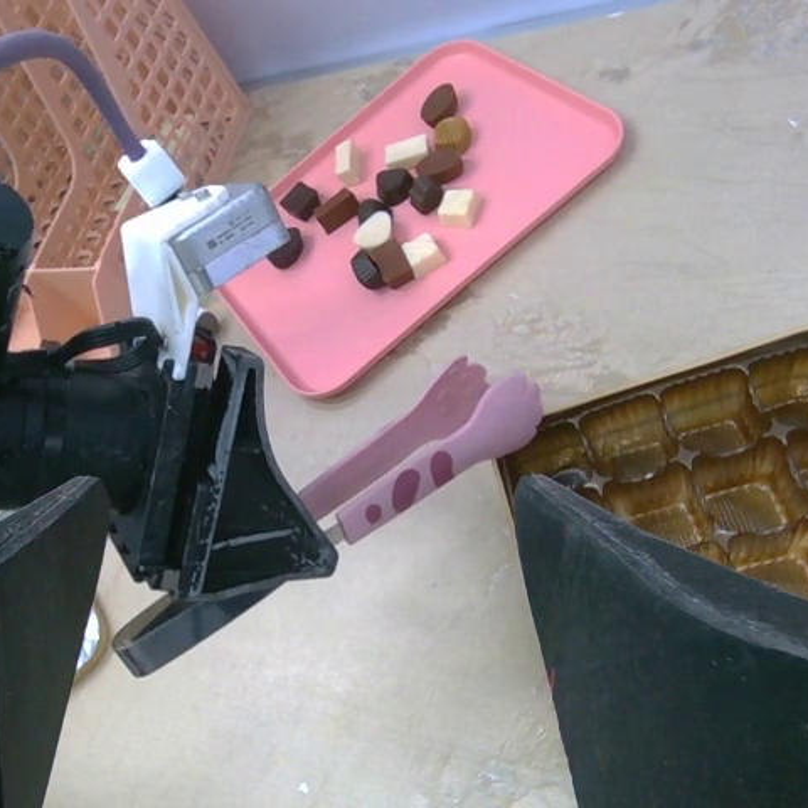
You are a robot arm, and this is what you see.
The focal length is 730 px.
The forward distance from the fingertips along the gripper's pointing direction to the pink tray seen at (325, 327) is 322 millimeters.
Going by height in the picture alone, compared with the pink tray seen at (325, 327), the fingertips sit lower.
